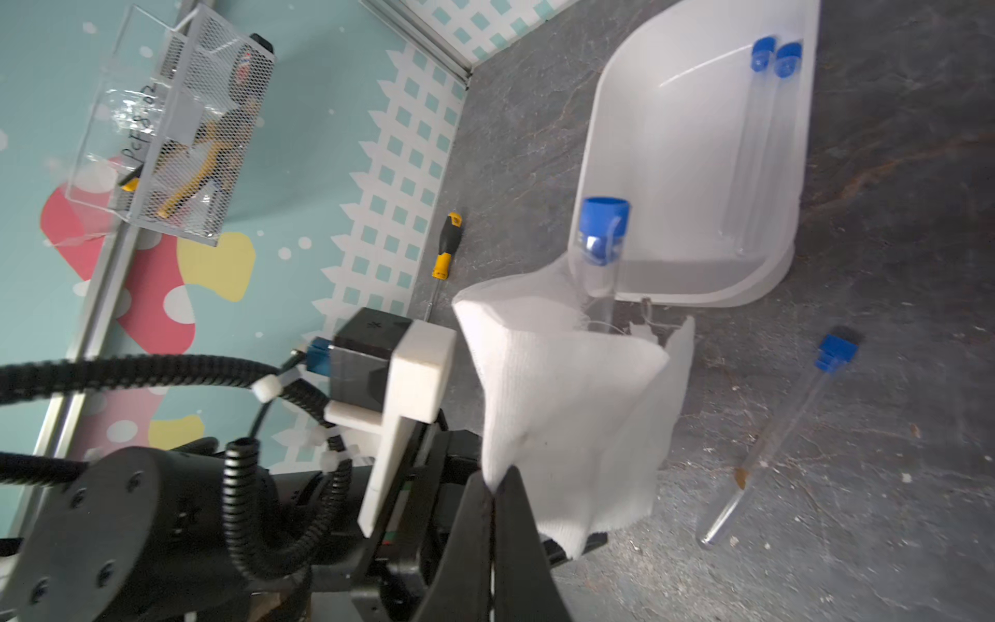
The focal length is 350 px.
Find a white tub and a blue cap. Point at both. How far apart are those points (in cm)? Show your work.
White tub: at (668, 113), depth ≈ 35.3 cm
Blue cap: at (765, 44), depth ≈ 29.0 cm
Gap in the image plane ≈ 5.3 cm
Depth gap = 35.3 − 29.0 = 6.3 cm
Total distance = √(gap in the image plane² + depth gap²) = √(5.3² + 6.3²) = 8.2 cm
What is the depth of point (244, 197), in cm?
57.4
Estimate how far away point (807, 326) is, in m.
0.24
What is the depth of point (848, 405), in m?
0.22
